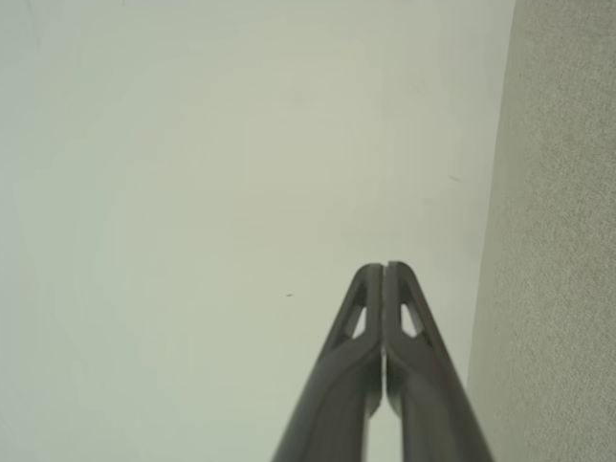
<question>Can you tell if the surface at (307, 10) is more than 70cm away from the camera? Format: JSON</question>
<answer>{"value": false}</answer>
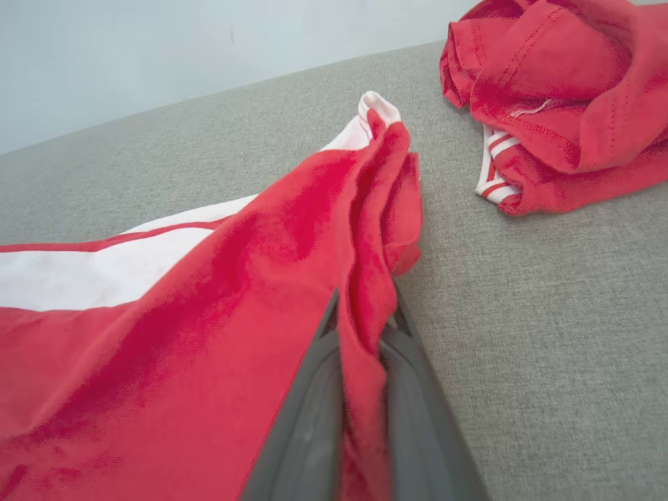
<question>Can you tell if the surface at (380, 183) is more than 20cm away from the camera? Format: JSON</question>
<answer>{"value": false}</answer>
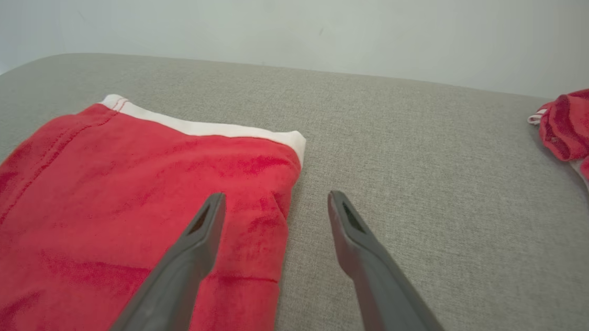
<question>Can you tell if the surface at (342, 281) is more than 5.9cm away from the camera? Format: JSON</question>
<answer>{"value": true}</answer>
